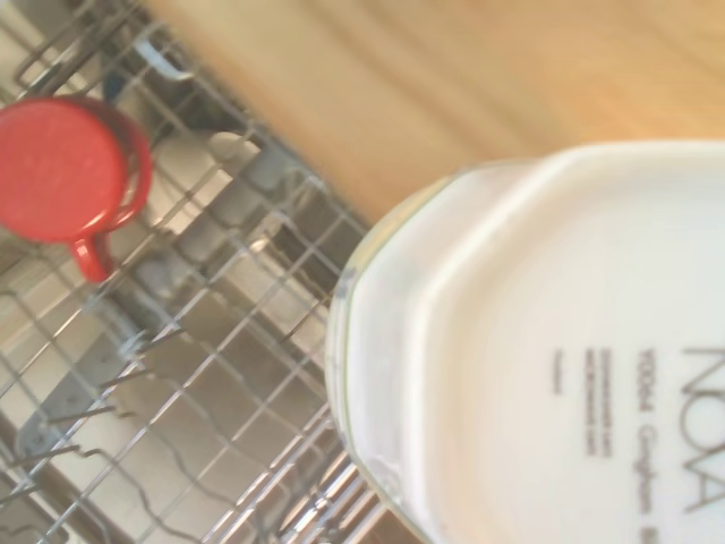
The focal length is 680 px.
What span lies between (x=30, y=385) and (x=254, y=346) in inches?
6.04

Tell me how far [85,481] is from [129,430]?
4.4 centimetres

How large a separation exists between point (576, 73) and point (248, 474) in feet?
1.176

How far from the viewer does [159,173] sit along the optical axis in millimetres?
461

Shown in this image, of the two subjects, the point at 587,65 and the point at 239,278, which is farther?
the point at 239,278

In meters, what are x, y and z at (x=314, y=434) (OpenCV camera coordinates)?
(-0.039, 0.107, 0.458)

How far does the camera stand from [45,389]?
0.461 meters

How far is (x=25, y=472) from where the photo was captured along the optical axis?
457 mm

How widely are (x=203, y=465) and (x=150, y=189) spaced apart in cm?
18.7

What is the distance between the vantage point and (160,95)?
1.484ft

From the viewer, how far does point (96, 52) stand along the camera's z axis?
0.440 m

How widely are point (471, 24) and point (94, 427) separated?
0.386 m

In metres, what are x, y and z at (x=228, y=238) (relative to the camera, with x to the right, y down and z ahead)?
(-0.097, -0.025, 0.456)

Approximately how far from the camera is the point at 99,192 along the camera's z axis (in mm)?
386

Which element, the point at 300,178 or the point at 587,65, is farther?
the point at 300,178

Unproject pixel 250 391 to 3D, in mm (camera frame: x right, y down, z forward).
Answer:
(-82, 78, 458)

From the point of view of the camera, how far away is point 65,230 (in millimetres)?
387

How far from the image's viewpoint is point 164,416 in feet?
1.505

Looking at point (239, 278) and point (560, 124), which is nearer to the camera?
point (560, 124)

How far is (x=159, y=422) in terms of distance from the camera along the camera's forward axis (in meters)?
0.459

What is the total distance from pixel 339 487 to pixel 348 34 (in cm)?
34.4
